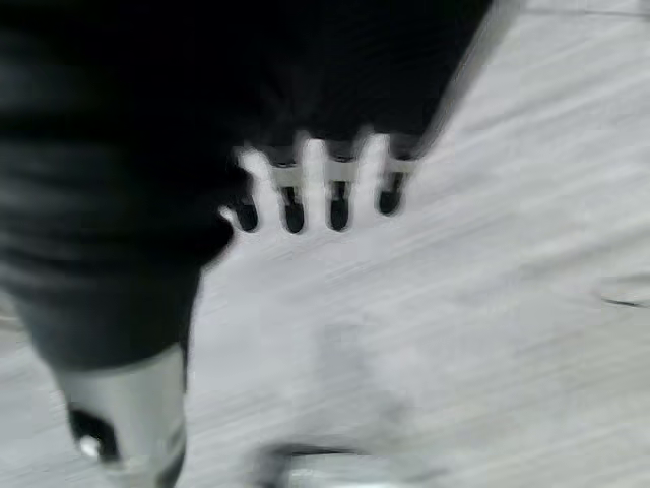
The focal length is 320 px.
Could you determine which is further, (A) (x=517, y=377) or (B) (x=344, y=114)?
(A) (x=517, y=377)

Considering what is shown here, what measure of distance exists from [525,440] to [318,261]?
471mm

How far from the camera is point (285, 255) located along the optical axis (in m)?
0.675

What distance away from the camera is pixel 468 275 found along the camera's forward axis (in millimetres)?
613

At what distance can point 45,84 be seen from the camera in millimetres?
38

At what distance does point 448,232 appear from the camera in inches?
25.06

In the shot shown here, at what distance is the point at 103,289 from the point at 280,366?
615mm

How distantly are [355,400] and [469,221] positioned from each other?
1.348 feet

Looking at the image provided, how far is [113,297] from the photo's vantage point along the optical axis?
0.166ft

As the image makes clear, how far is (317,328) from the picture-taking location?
63.6 centimetres

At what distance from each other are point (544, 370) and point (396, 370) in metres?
0.245

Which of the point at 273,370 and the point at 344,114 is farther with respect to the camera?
the point at 273,370

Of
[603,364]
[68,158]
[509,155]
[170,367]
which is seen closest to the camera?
[68,158]

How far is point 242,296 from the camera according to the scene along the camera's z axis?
0.672 metres

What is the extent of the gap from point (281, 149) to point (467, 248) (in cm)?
59.6

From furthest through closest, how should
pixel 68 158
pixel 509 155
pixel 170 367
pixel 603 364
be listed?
pixel 509 155 > pixel 603 364 > pixel 170 367 > pixel 68 158

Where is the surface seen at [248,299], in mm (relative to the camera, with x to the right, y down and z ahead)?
(-130, 77, 669)

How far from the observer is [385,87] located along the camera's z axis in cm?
7.1

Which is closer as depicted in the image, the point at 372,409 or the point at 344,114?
the point at 344,114

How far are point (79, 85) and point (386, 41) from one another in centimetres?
5.0

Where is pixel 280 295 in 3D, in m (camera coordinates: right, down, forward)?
(-0.062, 0.068, 0.661)

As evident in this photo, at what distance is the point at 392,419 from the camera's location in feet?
1.895

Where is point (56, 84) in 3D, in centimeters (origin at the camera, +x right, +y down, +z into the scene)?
(-3.1, -2.2, 3.8)
